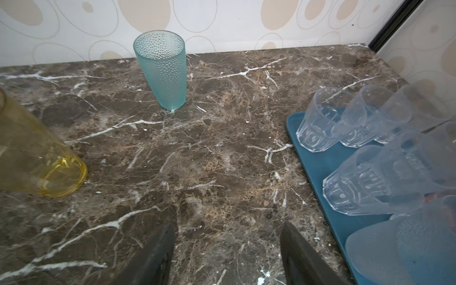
How far left/right must the TCP travel to sit in line with the blue tray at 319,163 (centimeters)? Positive means right. Answer: 17.9
Give the horizontal offset in the image from the fingertips to the frosted tumbler at 159,46. [centimeters] Count right as positive. Answer: -12.0
Seen from my wrist camera, is the frosted tumbler at 159,46 above or below my line, and how far (centimeters)? Count down as positive. Answer: -10.0
Robot, how far forward along the gripper's pointing direction is the frosted tumbler at 159,46 from your fingertips (centimeters)? Answer: 26.7
Along the approach direction, how far must the gripper still advance to reach the blue tray (centimeters)? Answer: 19.4
